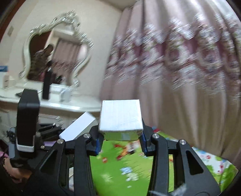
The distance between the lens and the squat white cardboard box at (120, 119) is eight centimetres.
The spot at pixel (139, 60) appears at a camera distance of eighty-five centimetres.
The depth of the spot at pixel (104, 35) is one hundred one centimetres.
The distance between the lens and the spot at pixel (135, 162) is thirty-nine centimetres.
